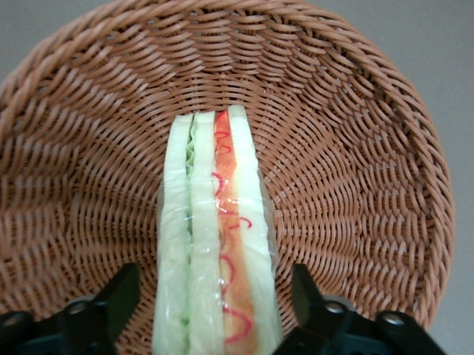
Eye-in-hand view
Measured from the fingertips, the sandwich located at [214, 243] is 4.6 cm away.
